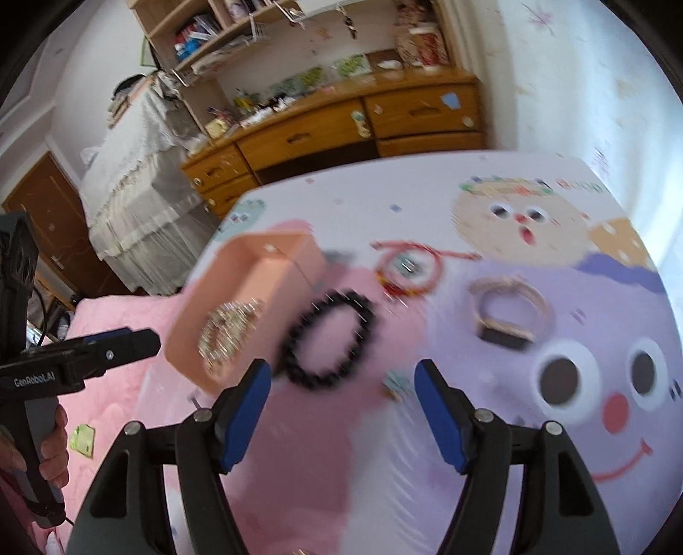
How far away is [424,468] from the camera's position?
0.467 ft

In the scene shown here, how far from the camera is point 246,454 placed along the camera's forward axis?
0.19 meters

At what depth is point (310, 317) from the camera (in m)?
0.24

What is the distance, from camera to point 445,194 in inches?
11.63

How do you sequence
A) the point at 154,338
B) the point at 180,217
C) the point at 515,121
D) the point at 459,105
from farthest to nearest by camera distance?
the point at 180,217
the point at 459,105
the point at 515,121
the point at 154,338

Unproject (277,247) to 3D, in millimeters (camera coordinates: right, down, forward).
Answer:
(-77, -54, 297)

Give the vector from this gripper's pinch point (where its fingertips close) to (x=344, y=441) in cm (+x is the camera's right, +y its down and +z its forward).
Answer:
(0.0, 7.3, 4.4)

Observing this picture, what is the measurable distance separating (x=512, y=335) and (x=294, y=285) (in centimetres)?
19.2

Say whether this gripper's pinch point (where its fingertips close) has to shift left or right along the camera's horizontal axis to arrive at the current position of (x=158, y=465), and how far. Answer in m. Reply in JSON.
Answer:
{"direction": "left", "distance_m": 0.064}

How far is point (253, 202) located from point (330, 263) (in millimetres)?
276

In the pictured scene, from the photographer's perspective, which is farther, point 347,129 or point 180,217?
point 180,217

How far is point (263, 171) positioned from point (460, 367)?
3.313 ft

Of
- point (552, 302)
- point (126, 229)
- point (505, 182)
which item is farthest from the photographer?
point (126, 229)

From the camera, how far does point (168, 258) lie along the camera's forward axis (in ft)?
4.37

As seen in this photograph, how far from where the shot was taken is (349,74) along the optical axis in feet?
2.99

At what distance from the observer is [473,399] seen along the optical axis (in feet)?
0.52

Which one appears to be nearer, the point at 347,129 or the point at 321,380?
the point at 321,380

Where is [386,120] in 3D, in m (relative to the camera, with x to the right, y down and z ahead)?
(0.134, -0.525, 0.654)

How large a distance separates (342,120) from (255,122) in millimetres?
338

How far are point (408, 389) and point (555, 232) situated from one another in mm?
228

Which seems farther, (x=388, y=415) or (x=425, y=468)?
(x=388, y=415)

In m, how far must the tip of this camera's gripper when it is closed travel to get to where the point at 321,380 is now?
0.08

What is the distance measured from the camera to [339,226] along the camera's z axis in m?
0.32

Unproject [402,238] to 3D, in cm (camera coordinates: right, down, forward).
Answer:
(6.5, -6.0, 27.4)

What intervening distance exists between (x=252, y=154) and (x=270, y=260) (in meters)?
0.74

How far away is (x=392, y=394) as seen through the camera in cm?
18.3

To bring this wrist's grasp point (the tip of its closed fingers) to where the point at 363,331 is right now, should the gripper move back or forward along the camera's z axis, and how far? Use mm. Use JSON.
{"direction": "forward", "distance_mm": 82}
